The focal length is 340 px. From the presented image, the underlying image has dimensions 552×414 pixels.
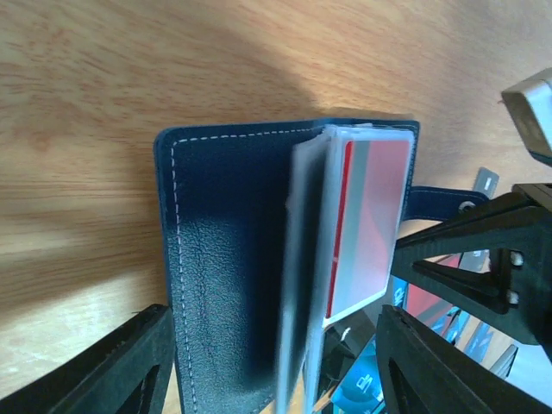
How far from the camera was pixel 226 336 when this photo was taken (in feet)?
0.424

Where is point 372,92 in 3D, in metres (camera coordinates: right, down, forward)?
(0.047, -0.053, 0.158)

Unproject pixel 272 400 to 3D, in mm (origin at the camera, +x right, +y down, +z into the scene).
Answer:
(-1, 98, 167)

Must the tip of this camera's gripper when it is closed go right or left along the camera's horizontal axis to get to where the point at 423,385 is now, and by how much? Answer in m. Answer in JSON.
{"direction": "right", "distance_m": 0.032}

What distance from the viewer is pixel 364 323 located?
21.7cm

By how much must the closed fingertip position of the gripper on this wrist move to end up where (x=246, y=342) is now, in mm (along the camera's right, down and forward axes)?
(-12, 23, 43)

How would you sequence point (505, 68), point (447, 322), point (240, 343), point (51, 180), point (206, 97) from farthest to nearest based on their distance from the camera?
1. point (447, 322)
2. point (505, 68)
3. point (240, 343)
4. point (206, 97)
5. point (51, 180)

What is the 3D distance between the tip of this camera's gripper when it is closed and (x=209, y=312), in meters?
0.034

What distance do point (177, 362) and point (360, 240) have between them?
0.097 m

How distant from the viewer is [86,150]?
0.290 feet

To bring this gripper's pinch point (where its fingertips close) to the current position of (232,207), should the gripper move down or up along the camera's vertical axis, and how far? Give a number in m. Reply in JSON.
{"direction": "up", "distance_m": 0.033}

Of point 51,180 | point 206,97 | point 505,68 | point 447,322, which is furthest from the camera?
point 447,322

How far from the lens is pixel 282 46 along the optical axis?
0.119m

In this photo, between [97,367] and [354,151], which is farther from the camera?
[354,151]

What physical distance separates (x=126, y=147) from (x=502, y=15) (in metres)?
0.259

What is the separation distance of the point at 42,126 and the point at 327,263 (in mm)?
115

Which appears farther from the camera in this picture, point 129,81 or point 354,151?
point 354,151

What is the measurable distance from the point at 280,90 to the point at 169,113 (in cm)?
4.4

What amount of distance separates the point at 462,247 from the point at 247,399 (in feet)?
0.422

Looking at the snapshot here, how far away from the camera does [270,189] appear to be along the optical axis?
0.409 ft

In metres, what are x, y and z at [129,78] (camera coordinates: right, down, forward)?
(-0.039, -0.034, 0.090)

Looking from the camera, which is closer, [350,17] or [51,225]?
[51,225]

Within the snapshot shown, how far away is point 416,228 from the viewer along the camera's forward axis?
23.1cm

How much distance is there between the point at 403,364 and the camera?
3.20 inches

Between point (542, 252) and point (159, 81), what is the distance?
6.78 inches

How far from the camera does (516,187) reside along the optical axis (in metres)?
0.199

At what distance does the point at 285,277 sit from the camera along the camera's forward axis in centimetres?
14.0
